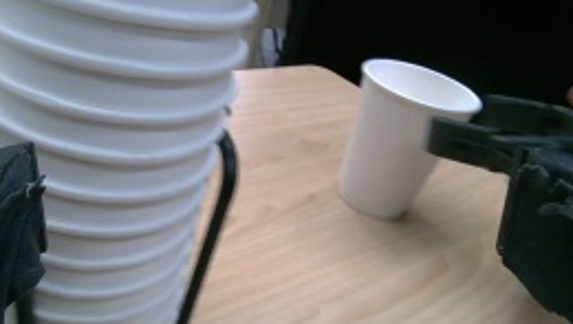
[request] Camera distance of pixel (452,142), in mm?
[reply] 309
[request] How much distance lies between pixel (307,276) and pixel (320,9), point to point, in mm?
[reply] 1447
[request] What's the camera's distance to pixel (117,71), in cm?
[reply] 12.1
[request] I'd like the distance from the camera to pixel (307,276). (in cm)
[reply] 32.6
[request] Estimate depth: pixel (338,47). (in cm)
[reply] 162.5
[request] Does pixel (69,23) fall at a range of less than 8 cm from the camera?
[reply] No.
